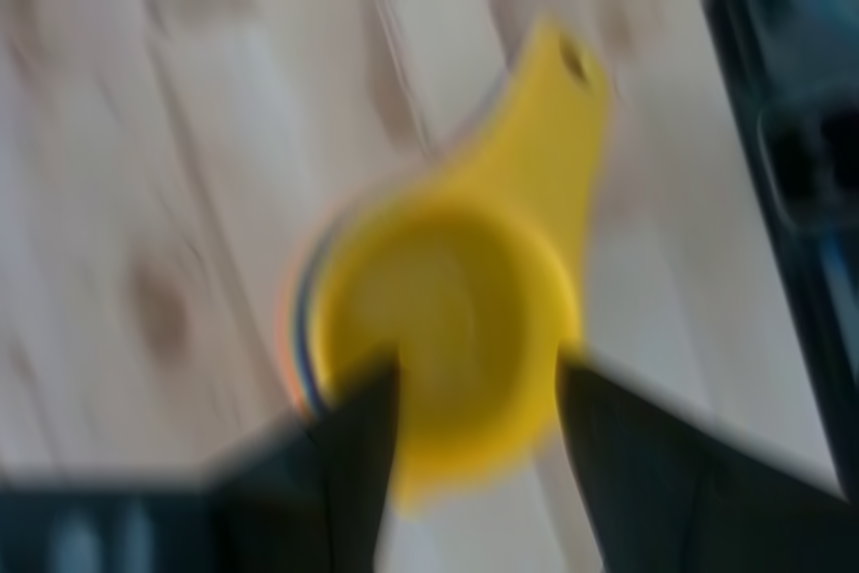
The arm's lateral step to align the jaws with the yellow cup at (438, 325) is 11 mm to the left.
